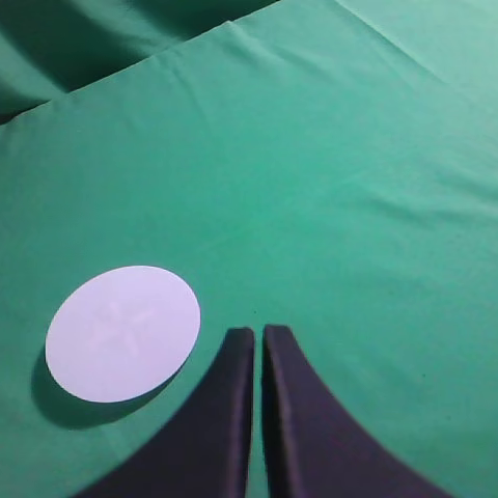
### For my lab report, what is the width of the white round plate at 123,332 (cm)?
about 11.8 centimetres

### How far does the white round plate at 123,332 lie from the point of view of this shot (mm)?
about 391 millimetres

